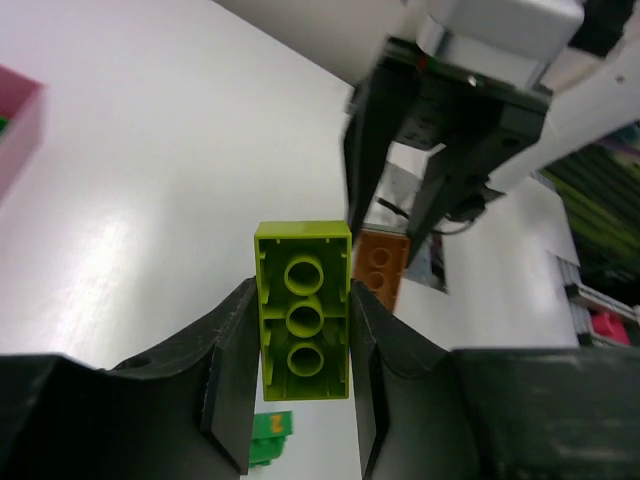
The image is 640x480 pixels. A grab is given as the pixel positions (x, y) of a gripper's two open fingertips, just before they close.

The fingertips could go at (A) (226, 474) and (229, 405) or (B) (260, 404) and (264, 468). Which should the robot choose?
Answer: B

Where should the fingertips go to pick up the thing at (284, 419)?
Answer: [[230, 452], [296, 417]]

